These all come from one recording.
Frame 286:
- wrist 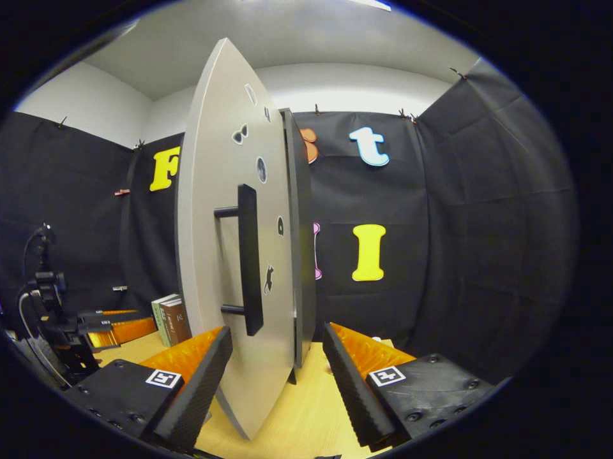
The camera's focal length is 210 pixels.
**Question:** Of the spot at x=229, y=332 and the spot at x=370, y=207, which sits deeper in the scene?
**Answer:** The spot at x=370, y=207

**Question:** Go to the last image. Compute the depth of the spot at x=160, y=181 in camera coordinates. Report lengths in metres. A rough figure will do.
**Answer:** 0.84 m

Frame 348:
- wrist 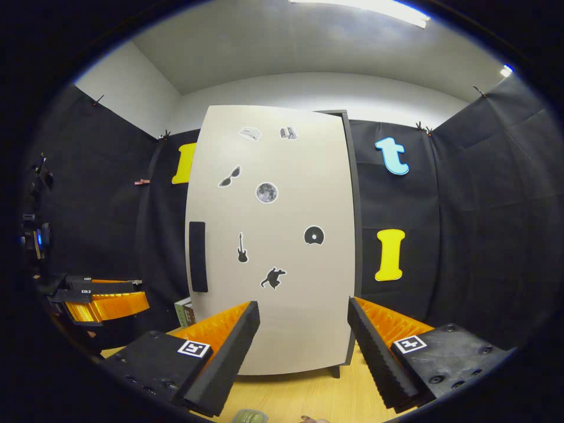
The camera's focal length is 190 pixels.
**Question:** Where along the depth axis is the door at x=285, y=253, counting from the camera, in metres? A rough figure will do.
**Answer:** 0.35 m

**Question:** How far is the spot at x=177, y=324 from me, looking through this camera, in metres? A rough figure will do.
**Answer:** 0.76 m

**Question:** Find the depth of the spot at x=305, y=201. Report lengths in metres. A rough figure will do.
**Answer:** 0.37 m

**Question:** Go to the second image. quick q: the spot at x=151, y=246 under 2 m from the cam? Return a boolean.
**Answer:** True

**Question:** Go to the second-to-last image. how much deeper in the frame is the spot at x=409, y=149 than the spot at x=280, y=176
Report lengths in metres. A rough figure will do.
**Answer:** 0.51 m

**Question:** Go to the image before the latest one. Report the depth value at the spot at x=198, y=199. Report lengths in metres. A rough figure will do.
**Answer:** 0.14 m

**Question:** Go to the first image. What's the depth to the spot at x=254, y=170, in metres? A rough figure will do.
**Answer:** 0.26 m

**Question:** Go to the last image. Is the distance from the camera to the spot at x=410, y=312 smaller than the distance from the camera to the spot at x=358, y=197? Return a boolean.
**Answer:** False

